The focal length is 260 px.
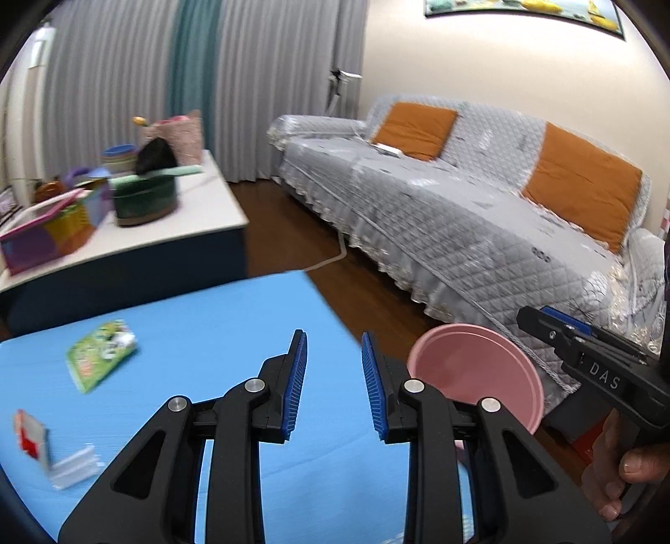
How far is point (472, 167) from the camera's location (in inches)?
44.44

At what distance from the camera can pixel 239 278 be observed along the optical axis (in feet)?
1.355

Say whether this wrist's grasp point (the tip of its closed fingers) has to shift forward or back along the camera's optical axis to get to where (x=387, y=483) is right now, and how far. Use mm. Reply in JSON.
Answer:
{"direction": "forward", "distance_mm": 46}

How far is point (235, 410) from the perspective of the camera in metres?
0.064

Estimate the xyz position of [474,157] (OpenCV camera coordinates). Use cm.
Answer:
(72.5, -60.6, 111.2)

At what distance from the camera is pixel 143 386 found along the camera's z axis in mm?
220

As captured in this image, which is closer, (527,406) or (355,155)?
(527,406)

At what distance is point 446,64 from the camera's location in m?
1.141

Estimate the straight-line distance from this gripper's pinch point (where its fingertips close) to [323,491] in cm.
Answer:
16.5

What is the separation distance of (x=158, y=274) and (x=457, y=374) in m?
0.568

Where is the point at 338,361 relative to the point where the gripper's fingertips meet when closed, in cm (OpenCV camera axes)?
(0.4, 7.3, 17.2)

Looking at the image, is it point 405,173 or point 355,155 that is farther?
point 355,155

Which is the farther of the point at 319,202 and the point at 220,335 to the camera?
the point at 319,202

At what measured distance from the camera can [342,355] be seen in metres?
0.311

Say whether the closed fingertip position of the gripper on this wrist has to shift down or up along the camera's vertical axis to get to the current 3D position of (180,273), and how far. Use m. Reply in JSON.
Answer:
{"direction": "up", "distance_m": 0.033}

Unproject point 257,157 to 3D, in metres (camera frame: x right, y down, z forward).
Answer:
(-0.670, -0.993, 1.995)

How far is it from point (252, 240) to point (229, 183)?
1.145 m

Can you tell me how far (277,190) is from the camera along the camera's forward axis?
1.910 m

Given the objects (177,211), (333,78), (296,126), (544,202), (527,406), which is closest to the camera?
(527,406)

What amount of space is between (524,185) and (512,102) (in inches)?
19.60

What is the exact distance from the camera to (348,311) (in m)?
0.847

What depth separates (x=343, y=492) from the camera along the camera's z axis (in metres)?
0.169

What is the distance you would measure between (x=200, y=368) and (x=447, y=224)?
2.127 feet

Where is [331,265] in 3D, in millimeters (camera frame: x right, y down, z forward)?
(-16, -33, 1079)

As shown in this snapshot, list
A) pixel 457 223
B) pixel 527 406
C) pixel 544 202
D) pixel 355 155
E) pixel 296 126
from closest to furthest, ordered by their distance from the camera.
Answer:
pixel 527 406 < pixel 457 223 < pixel 544 202 < pixel 355 155 < pixel 296 126

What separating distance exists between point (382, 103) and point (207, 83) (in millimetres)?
1364

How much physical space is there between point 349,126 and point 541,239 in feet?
5.351
